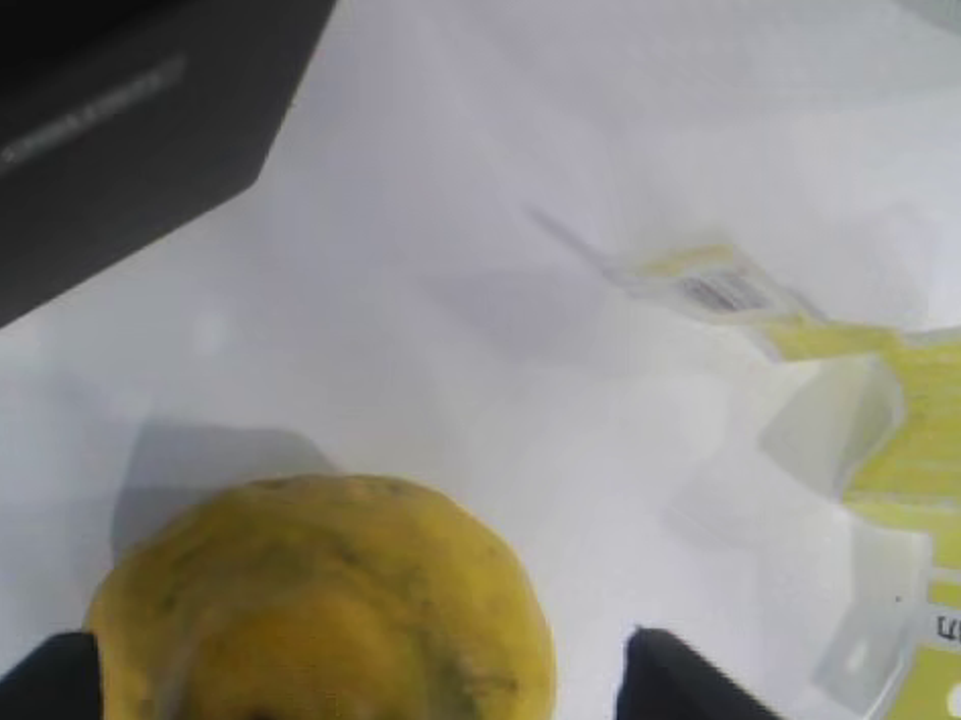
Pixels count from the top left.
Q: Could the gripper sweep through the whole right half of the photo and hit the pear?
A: no
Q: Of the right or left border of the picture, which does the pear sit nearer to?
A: left
